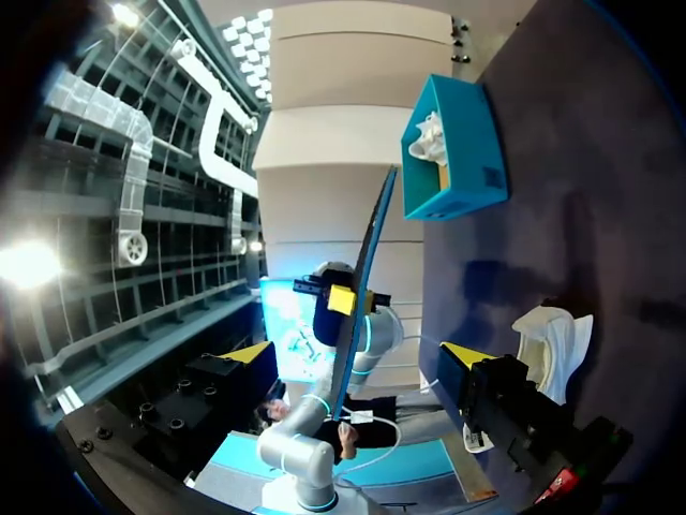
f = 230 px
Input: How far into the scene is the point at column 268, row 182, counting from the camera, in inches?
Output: 65.6
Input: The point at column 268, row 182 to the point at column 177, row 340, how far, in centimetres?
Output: 405.1
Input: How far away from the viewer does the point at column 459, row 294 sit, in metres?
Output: 0.619
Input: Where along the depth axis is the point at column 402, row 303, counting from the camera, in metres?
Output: 2.140
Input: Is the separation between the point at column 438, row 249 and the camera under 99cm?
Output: Yep.
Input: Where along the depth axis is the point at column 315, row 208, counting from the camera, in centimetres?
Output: 182.4
